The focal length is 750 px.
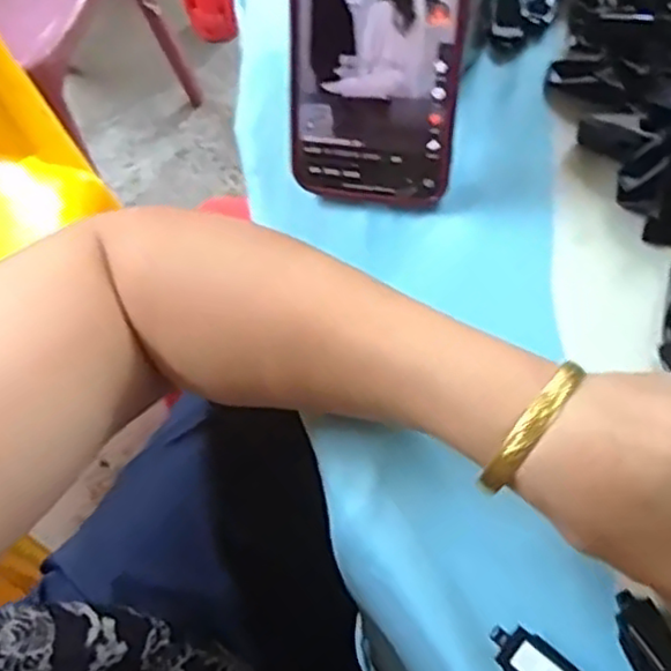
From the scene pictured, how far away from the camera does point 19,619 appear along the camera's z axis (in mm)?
237

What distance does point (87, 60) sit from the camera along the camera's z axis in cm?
159.6

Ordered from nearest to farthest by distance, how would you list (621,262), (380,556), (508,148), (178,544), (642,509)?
(642,509) → (380,556) → (621,262) → (508,148) → (178,544)

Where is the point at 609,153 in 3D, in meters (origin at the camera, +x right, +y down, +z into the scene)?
(0.136, -0.091, 0.358)

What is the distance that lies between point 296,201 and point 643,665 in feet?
0.831

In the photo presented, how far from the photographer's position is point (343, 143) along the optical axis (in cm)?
35.3

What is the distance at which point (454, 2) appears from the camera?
1.024 feet

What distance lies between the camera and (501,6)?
15.70 inches

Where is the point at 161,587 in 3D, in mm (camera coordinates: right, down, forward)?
(-92, 135, 418)

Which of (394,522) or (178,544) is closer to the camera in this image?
(394,522)

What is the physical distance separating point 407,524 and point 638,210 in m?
0.184

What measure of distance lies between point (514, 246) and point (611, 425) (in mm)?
138

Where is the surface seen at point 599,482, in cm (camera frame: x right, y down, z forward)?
(8.1, 4.4, 22.1)

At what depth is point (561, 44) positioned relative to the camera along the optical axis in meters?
0.393

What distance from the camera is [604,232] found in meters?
0.346

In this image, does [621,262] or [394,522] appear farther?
[621,262]

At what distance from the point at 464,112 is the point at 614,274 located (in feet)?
0.400

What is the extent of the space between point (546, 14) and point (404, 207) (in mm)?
139

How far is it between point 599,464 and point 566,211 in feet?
0.551

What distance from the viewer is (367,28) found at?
0.322 metres

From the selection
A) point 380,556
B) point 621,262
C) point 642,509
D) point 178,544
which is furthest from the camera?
point 178,544

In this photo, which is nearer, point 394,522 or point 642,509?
point 642,509

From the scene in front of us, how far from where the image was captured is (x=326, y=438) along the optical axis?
0.323 meters
